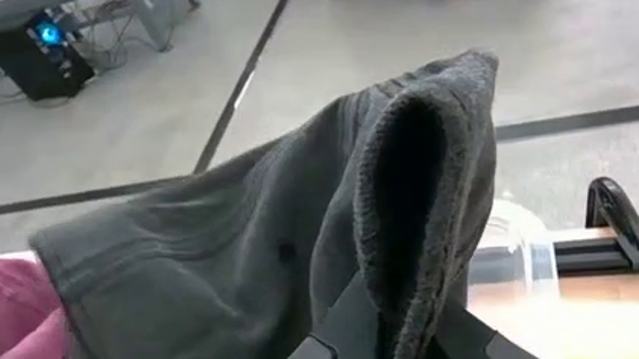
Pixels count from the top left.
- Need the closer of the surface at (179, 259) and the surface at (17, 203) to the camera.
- Out of the surface at (179, 259) and the surface at (17, 203), closest to the camera is the surface at (179, 259).
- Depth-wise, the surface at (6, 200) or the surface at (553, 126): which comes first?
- Between the surface at (6, 200) and the surface at (553, 126), the one more in the foreground is the surface at (553, 126).
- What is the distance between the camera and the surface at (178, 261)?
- The camera sees the surface at (178, 261) at a depth of 186 mm.
